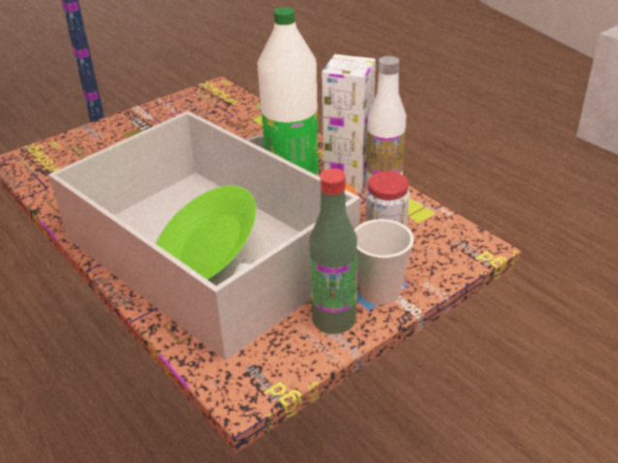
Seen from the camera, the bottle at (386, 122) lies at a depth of 1125 mm.
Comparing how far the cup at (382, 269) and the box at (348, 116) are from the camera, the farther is the box.
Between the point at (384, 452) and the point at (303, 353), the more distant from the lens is the point at (384, 452).
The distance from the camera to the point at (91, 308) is 2203 mm.
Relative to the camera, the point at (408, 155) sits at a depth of 2842 mm.
